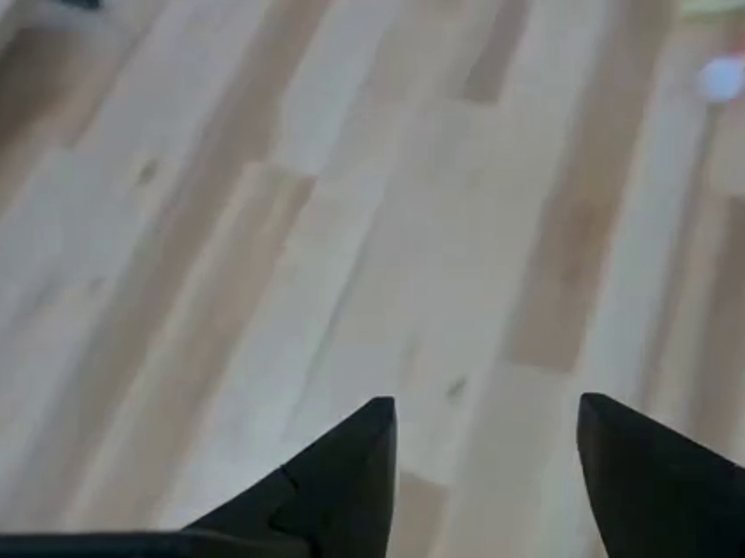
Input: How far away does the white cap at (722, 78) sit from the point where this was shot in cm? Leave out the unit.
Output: 36.2
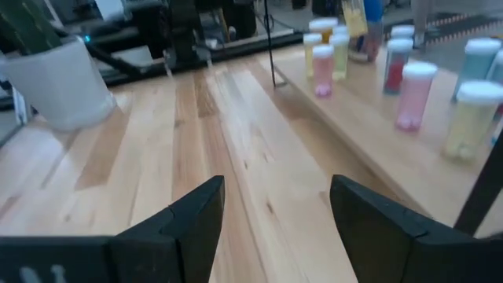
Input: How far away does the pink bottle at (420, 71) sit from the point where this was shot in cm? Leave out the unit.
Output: 22.2
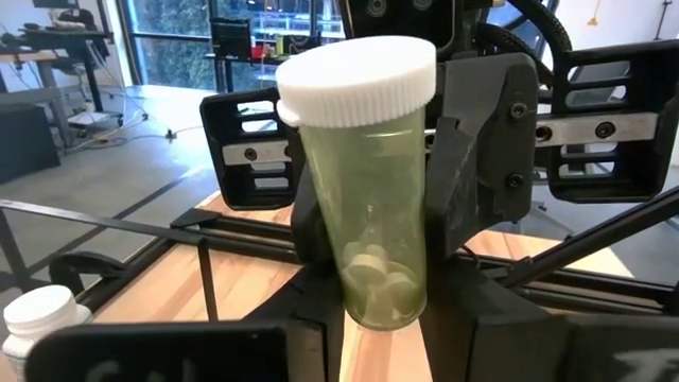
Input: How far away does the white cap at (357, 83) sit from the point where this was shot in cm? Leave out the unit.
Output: 5.5
